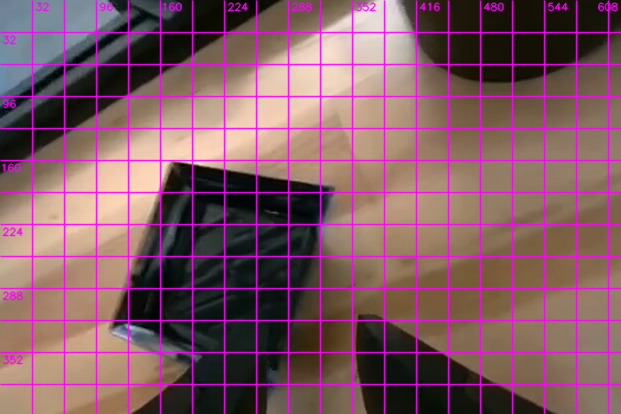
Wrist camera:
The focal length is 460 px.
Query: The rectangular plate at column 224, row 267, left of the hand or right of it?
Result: left
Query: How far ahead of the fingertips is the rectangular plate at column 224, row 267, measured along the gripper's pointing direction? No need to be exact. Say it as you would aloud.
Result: five centimetres
